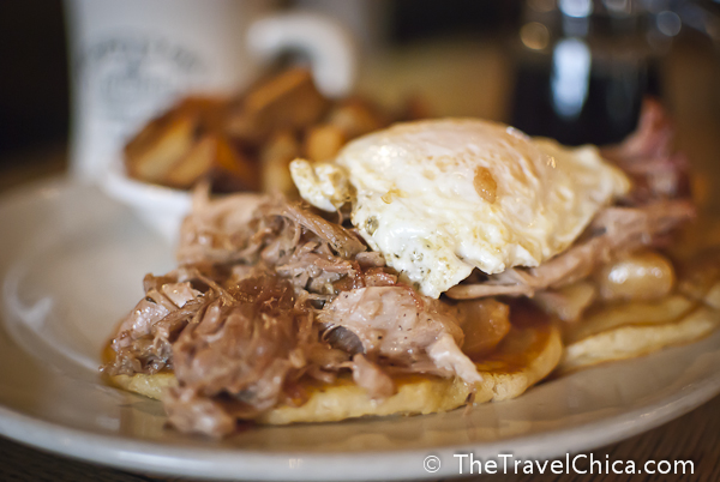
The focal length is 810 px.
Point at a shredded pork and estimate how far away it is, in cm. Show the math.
Pixel: (347, 300)
Edges: (107, 367), (693, 209)
Apparent span = sqrt((693 - 107)^2 + (367 - 209)^2) = 607 px
Actual span: about 14.2 cm
Depth = focal length * actual span / apparent span = 810 * 14.2 / 607 = 18.9 cm
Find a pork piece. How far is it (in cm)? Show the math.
Pixel: (587, 249)
Edges: (453, 297), (690, 204)
Apparent span = sqrt((690 - 453)^2 + (297 - 204)^2) = 255 px
Actual span: about 7.0 cm
Depth = focal length * actual span / apparent span = 810 * 7.0 / 255 = 22.2 cm
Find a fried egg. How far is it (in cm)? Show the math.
Pixel: (461, 196)
Edges: (300, 193), (624, 193)
Apparent span = 624 - 300 = 324 px
Actual span: about 8.2 cm
Depth = focal length * actual span / apparent span = 810 * 8.2 / 324 = 20.5 cm
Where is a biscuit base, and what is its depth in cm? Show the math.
Pixel: (413, 392)
Edges: (118, 385), (557, 363)
Apparent span = sqrt((557 - 118)^2 + (385 - 363)^2) = 440 px
Actual span: about 10.1 cm
Depth = focal length * actual span / apparent span = 810 * 10.1 / 440 = 18.6 cm
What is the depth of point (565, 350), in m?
0.209
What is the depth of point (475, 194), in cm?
20.1
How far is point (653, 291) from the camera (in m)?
0.231
